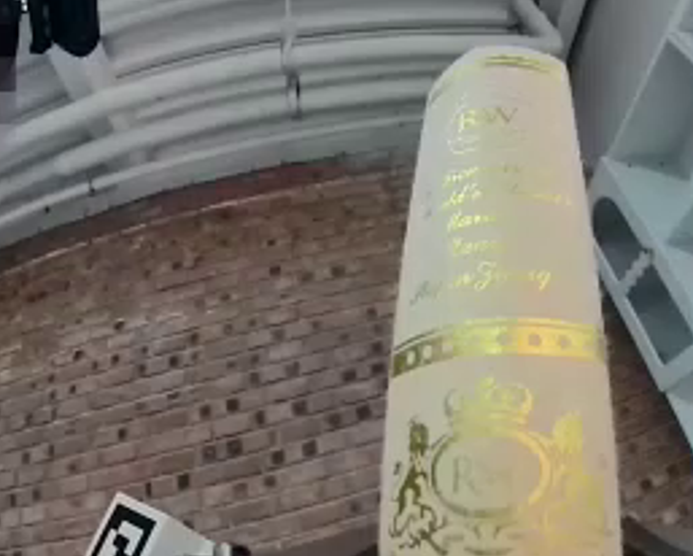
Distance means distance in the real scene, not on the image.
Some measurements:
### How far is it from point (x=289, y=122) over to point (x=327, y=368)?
3.0 feet

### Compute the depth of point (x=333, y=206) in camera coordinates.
5.1 feet

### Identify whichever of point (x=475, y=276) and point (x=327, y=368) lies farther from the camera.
Point (x=327, y=368)

